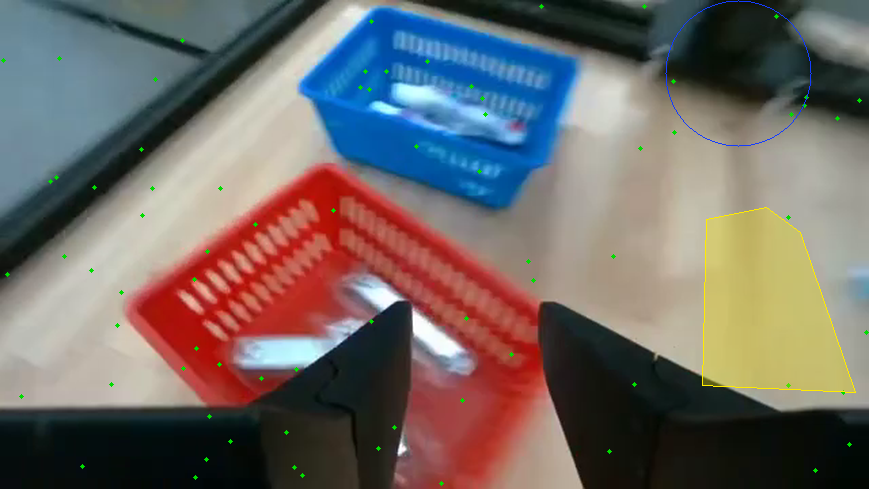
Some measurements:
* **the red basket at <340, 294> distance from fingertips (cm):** 14
